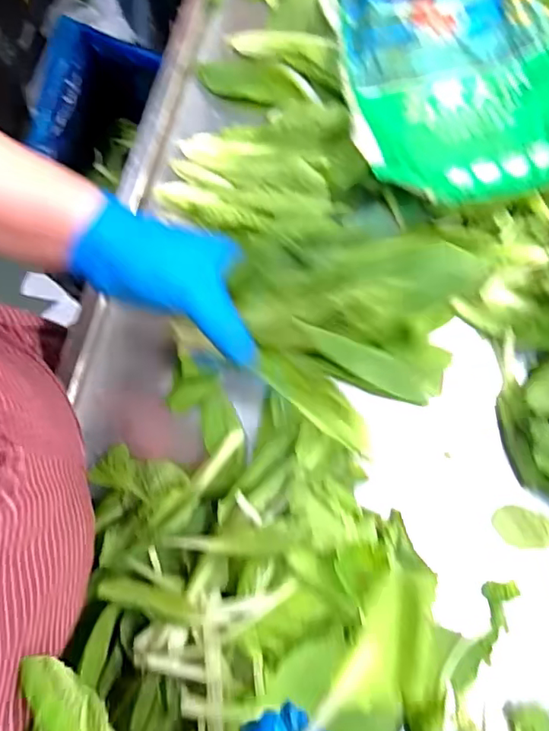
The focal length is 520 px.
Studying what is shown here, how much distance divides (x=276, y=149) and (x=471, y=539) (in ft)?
1.37

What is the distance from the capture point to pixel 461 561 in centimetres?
50.6

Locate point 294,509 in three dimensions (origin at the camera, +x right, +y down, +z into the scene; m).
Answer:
(0.016, 0.117, 0.449)

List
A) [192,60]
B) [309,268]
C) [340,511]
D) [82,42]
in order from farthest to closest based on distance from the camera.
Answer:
[82,42], [192,60], [340,511], [309,268]

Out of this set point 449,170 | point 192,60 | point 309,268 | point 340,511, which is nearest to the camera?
point 309,268

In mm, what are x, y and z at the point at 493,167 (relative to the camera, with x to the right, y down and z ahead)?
(218, -198, 510)

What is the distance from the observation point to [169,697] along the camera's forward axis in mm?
423

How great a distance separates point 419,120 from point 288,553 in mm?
431

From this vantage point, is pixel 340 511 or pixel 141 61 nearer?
pixel 340 511

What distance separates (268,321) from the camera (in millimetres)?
326

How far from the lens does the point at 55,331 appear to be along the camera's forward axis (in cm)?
60.4

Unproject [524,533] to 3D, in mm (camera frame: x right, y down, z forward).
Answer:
(227, 150, 502)

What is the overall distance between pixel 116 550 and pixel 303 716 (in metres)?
0.20

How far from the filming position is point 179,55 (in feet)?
1.85

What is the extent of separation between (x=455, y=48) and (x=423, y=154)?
0.436ft

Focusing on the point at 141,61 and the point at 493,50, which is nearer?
the point at 493,50

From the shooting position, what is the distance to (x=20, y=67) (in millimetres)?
1275

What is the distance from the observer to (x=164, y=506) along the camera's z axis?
18.06 inches

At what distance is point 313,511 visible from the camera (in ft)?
1.48

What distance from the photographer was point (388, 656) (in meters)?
0.30

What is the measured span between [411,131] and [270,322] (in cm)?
31.9

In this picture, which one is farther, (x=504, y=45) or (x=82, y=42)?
(x=82, y=42)

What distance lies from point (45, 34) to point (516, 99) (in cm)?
137.0
